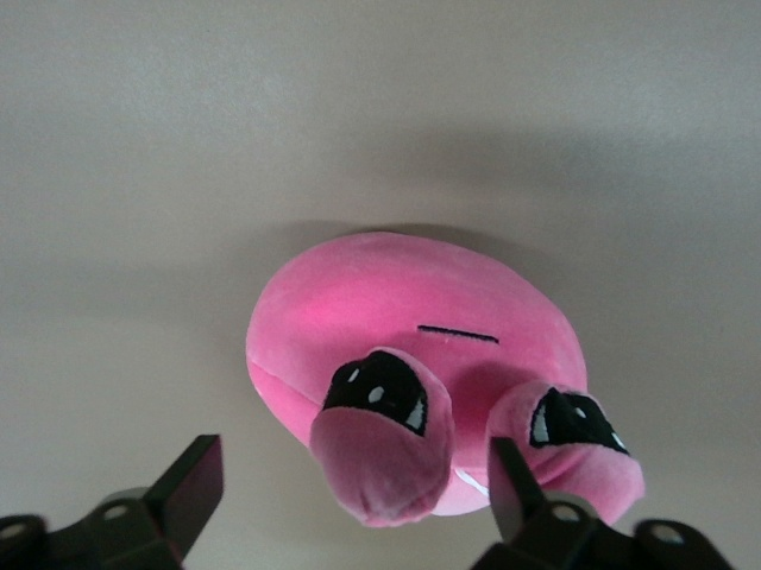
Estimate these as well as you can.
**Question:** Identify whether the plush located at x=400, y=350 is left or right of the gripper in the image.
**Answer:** Right

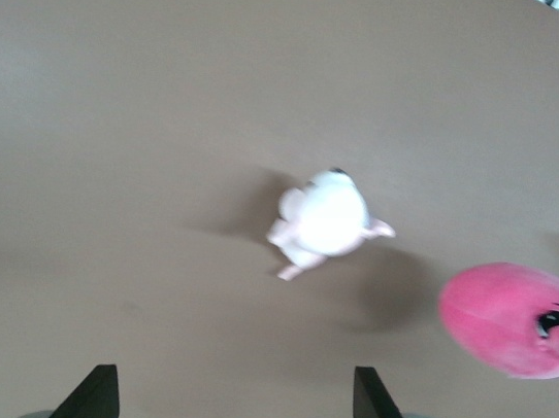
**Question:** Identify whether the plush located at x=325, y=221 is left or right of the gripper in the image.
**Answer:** Right

